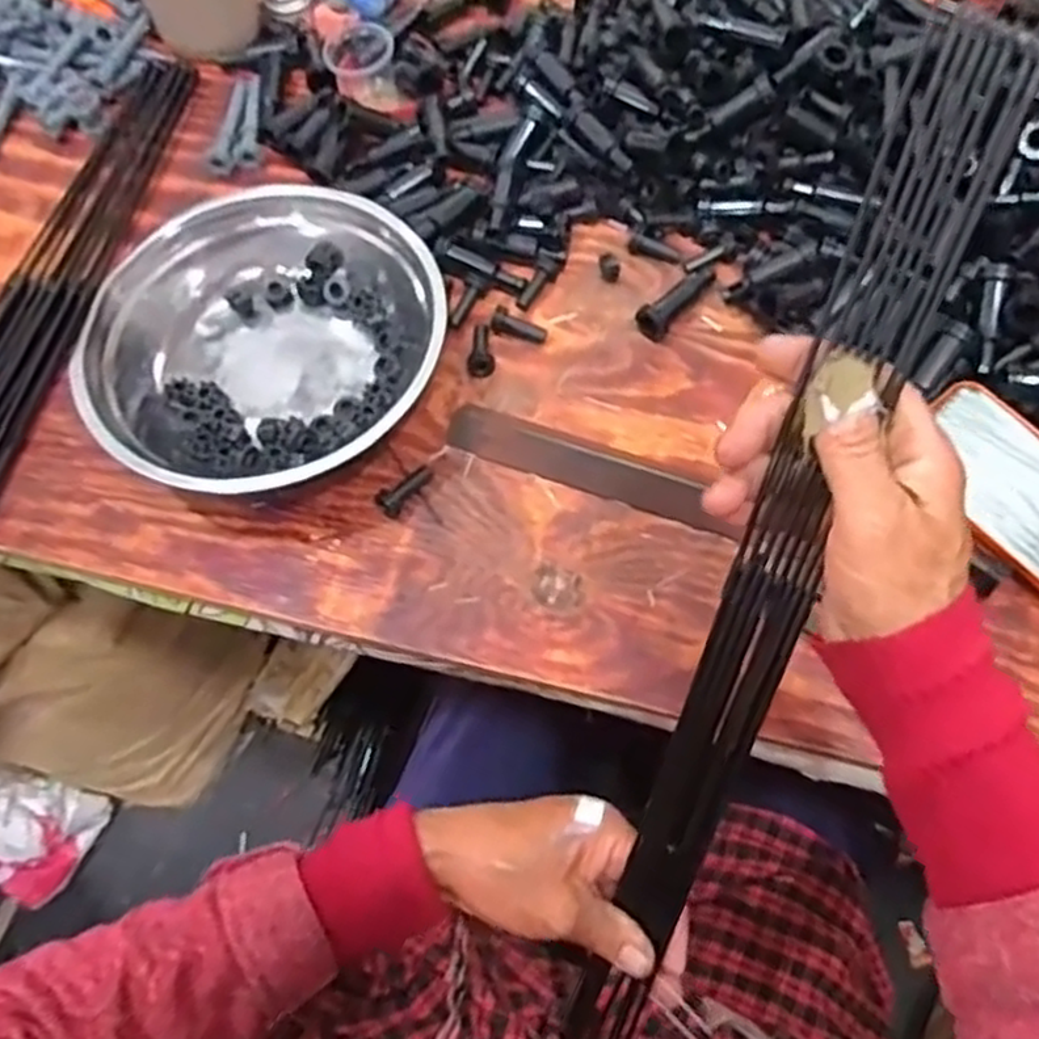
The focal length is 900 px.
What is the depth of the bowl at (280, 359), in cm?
56.9
